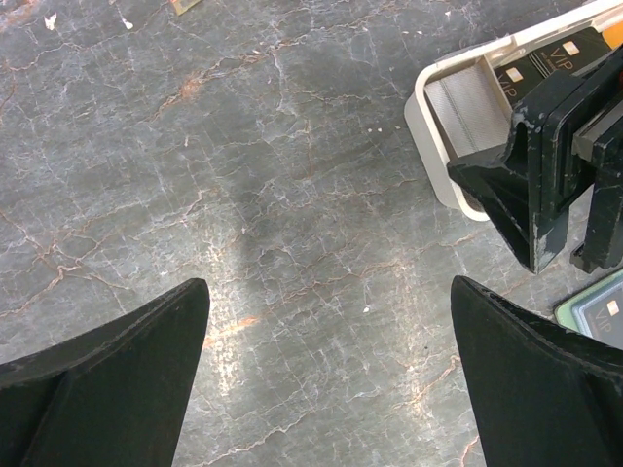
For my depth test, please say which of the spot at (45, 421) and the white tray near (431, 126) is the farther object.
(A) the spot at (45, 421)
(B) the white tray near (431, 126)
B
The spot at (116, 209) or the spot at (482, 424): which one is nearer the camera?
(A) the spot at (482, 424)
(B) the spot at (116, 209)
A
Checking: how far is the spot at (1, 82) from my camera right now?
(A) 95.8 cm
(B) 52.0 cm
(C) 15.3 cm
(D) 28.3 cm
D
Estimate the distance between the camera and the spot at (79, 204).
(A) 29.1 cm
(B) 15.9 cm
(C) 8.7 cm
(D) 4.8 cm
A
distance camera the spot at (243, 396)
(A) 19.1 cm
(B) 7.4 cm
(C) 11.9 cm
(D) 30.7 cm
D
